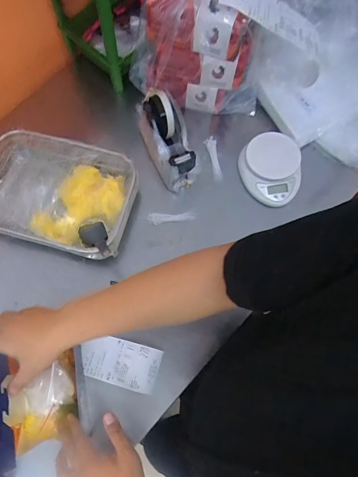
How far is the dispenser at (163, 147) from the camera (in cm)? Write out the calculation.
Opposite edges: (149, 89), (182, 188)
Physical span ~ 20.6 cm
Span in the image = sqrt((182 - 149)**2 + (188 - 89)**2) = 104 px
Focal length ~ 300 px
Distance = focal length * physical span / span in the image = 300 * 20.6 / 104 = 59.4 cm
